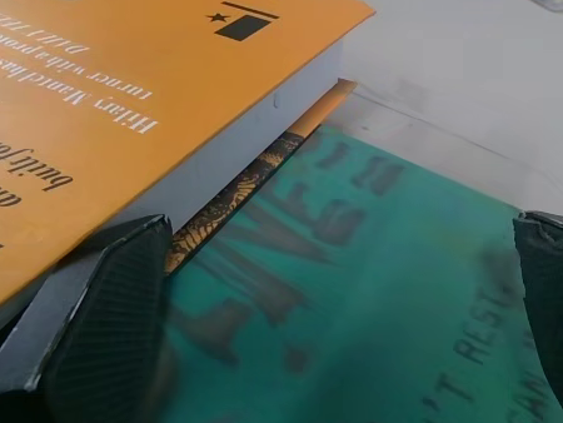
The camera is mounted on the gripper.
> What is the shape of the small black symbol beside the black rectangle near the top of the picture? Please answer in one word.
Star
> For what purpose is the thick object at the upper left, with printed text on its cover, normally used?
Reading
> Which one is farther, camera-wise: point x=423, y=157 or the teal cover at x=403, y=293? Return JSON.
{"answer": "point x=423, y=157"}
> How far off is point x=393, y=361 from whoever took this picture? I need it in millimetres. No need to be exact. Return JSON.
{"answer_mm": 97}
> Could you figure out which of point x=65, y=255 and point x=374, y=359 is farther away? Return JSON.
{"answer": "point x=374, y=359"}
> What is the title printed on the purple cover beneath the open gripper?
The cover beneath the gripper is green rather than purple.
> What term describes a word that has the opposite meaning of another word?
A word with the opposite meaning of another is called an antonym.
